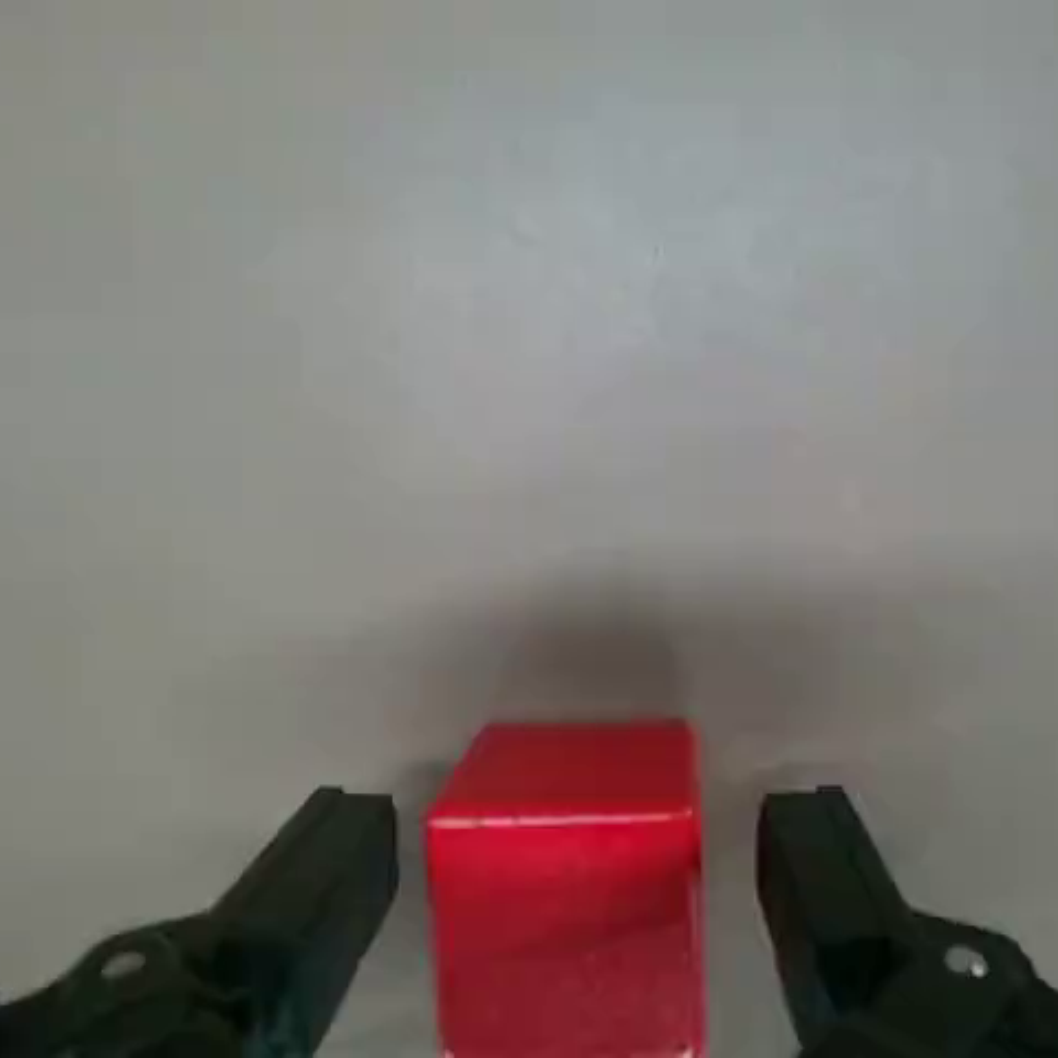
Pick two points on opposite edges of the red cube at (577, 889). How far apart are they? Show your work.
Real size ≈ 4.7 cm
Edges: (431, 892), (700, 888)
Size in pixels = √((700 - 431)² + (892 - 888)²) = 269 px
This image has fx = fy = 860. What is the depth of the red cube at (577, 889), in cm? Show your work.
Distance = focal length × real size / size in pixels = 860 × 4.7 / 269 = 15.0 cm
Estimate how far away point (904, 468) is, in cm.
18.7
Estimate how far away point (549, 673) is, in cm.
19.5
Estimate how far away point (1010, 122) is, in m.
0.179
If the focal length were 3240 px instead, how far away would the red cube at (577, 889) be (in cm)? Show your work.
Distance = focal length × real size / size in pixels = 3240 × 4.7 / 269 = 56.6 cm
